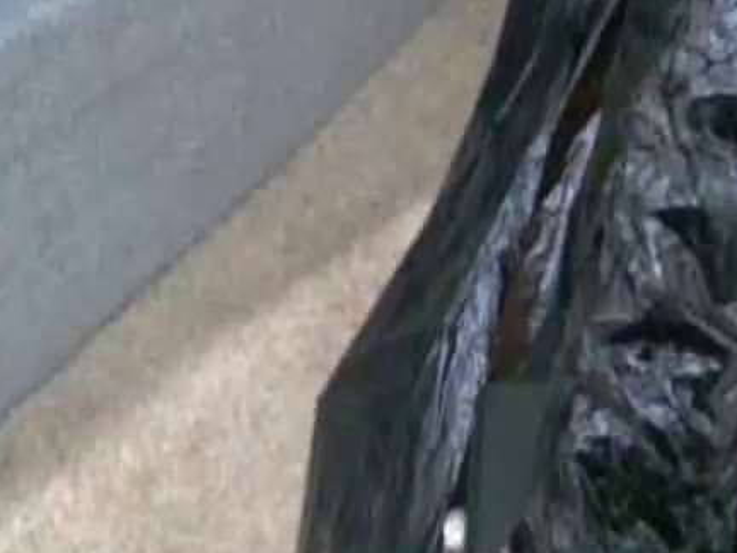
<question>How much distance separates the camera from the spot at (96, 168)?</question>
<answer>452 millimetres.</answer>
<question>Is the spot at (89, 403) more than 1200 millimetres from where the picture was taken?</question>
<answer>No.</answer>
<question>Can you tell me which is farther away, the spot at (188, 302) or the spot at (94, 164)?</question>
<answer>The spot at (188, 302).</answer>
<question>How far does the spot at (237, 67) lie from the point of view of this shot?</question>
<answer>500 millimetres.</answer>
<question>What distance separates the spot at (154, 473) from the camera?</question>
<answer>475 millimetres.</answer>
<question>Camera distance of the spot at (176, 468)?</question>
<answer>476 millimetres.</answer>
